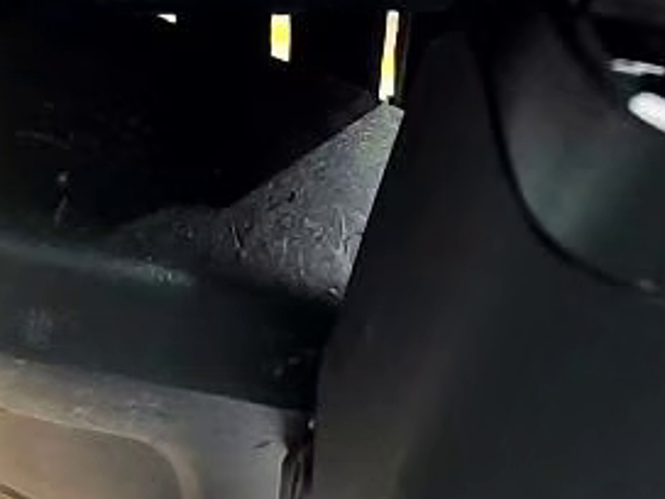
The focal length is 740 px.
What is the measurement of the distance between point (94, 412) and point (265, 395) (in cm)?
2.3

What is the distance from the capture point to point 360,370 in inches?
3.13

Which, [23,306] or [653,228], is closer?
[653,228]

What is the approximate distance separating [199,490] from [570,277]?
7.5 centimetres

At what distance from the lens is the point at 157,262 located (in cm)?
8.0

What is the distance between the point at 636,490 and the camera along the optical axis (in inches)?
2.95

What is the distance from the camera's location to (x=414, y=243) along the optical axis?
70 mm

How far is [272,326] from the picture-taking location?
3.33 inches

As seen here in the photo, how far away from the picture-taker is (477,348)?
0.07 m

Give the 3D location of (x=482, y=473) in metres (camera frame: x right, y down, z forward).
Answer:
(0.014, 0.021, 0.076)

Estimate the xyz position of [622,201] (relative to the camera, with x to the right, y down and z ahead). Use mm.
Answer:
(21, -4, 56)

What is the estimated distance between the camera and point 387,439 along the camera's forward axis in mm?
78

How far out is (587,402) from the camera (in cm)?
6.8

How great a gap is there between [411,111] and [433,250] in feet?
0.04

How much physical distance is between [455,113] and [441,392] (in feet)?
0.08

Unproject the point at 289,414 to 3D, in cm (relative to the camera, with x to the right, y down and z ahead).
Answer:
(-0.5, 1.9, 9.2)

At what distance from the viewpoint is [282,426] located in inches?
3.73

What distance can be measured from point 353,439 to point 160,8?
0.166 feet
